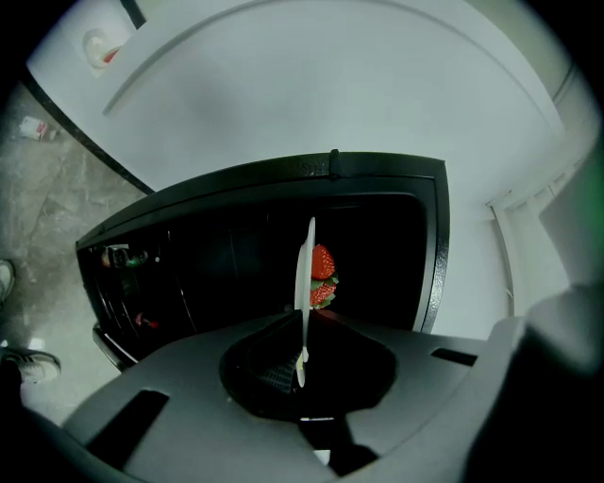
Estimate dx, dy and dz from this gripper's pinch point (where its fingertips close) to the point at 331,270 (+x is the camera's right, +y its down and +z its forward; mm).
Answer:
(22, -22, 37)

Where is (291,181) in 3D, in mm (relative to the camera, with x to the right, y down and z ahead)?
(-10, -48, 110)

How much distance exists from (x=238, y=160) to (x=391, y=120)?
1.826 ft

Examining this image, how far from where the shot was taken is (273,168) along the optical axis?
10.8 centimetres

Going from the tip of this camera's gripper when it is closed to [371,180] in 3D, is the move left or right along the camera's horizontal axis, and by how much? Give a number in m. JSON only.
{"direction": "right", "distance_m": 0.048}

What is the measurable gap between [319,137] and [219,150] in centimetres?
35.8

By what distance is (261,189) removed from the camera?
0.371 ft

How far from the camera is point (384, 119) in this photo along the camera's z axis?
0.362 m

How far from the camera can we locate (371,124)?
1.276 ft

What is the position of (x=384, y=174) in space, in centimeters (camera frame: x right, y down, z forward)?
(6.7, -5.5, 10.3)

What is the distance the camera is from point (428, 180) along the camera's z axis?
99 mm

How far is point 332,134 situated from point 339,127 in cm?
3.3

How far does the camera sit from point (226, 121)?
371 mm

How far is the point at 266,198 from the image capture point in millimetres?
115

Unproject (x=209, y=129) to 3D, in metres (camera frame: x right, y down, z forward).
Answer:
(-0.337, -0.400, 0.379)

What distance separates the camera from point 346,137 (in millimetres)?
442

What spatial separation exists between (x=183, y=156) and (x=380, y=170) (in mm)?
658

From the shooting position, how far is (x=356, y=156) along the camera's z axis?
0.101 meters

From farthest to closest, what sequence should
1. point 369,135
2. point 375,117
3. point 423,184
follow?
point 369,135 → point 375,117 → point 423,184

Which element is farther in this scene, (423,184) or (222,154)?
(222,154)

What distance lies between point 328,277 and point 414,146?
0.691 meters

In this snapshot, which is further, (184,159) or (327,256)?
(184,159)

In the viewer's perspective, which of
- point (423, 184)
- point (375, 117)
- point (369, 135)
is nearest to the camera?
point (423, 184)

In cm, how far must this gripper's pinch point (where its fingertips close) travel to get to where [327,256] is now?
5.5

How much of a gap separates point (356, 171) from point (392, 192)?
36 millimetres
